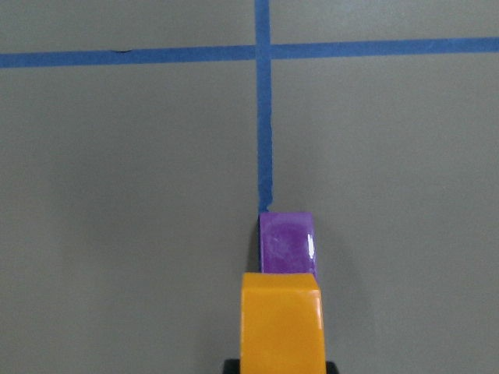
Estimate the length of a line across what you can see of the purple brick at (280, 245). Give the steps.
Actual size ≈ 3.2 cm
Edge pixels: (259, 245), (315, 245)
Size in pixels = 315 − 259 = 56 px
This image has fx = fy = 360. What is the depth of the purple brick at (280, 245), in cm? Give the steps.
Distance from the camera = focal length × actual size / size in pixels = 360 × 3.2 / 56 = 20.6 cm
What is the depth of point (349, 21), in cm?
23.7
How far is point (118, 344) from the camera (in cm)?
23.3
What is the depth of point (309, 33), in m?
0.238
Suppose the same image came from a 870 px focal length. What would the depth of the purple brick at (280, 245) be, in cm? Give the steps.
Distance from the camera = focal length × actual size / size in pixels = 870 × 3.2 / 56 = 49.7 cm
